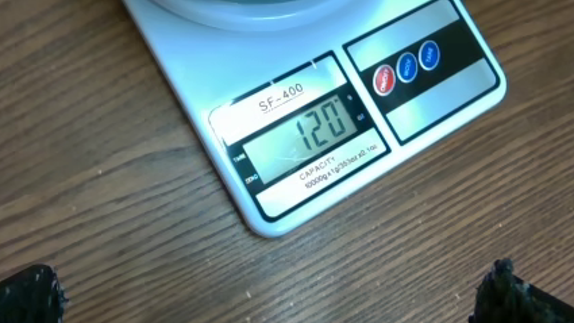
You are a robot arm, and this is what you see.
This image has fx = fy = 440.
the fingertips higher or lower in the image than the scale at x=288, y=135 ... lower
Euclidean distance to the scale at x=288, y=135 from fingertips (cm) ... 10.9
